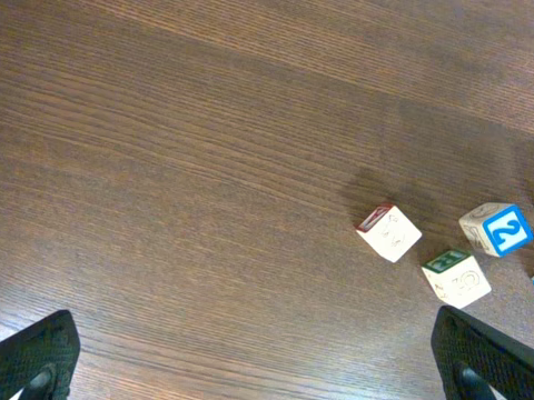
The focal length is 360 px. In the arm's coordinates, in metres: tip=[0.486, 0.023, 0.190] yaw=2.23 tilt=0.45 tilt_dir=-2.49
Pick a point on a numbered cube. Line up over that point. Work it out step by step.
Numbered cube: at (497, 229)
Spot straight below the gripper: (254, 242)
Error right in the picture ≈ 0.178 m
Error up in the picture ≈ 0.015 m
Picture right, in the arm's axes = (cos(yaw), sin(yaw)) = (cos(2.23), sin(2.23)) = (-0.612, 0.790)
Picture up, in the arm's axes = (-sin(yaw), cos(yaw)) = (-0.790, -0.612)
Move = error right × picture right + error up × picture up = 0.178 × (-0.612, 0.790) + 0.015 × (-0.790, -0.612) = (-0.121, 0.131) m
Goal = tip + move = (0.486, 0.023) + (-0.121, 0.131) = (0.365, 0.154) m
Distance to move = √((-0.121)² + 0.131²) = 0.178 m
Lined up before moving (within 0.02 m)? 0.178 ≥ 0.02, so no
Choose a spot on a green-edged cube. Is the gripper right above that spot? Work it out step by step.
Green-edged cube: at (456, 277)
Spot straight below the gripper: (254, 242)
Error right in the picture ≈ 0.149 m
Error up in the picture ≈ -0.020 m
Picture right, in the arm's axes = (cos(yaw), sin(yaw)) = (cos(2.23), sin(2.23)) = (-0.612, 0.790)
Picture up, in the arm's axes = (-sin(yaw), cos(yaw)) = (-0.790, -0.612)
Move = error right × picture right + error up × picture up = 0.149 × (-0.612, 0.790) + (-0.020) × (-0.790, -0.612) = (-0.075, 0.130) m
Goal = tip + move = (0.486, 0.023) + (-0.075, 0.130) = (0.411, 0.153) m
Distance to move = √((-0.075)² + 0.130²) = 0.150 m
Lined up (within 0.02 m)? 0.150 ≥ 0.02, so no
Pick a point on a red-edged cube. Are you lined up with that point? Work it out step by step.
Red-edged cube: at (388, 232)
Spot straight below the gripper: (254, 242)
Error right in the picture ≈ 0.098 m
Error up in the picture ≈ 0.012 m
Picture right, in the arm's axes = (cos(yaw), sin(yaw)) = (cos(2.23), sin(2.23)) = (-0.612, 0.790)
Picture up, in the arm's axes = (-sin(yaw), cos(yaw)) = (-0.790, -0.612)
Move = error right × picture right + error up × picture up = 0.098 × (-0.612, 0.790) + 0.012 × (-0.790, -0.612) = (-0.069, 0.070) m
Goal = tip + move = (0.486, 0.023) + (-0.069, 0.070) = (0.417, 0.093) m
Distance to move = √((-0.069)² + 0.070²) = 0.098 m
Lined up (within 0.02 m)? 0.098 ≥ 0.02, so no
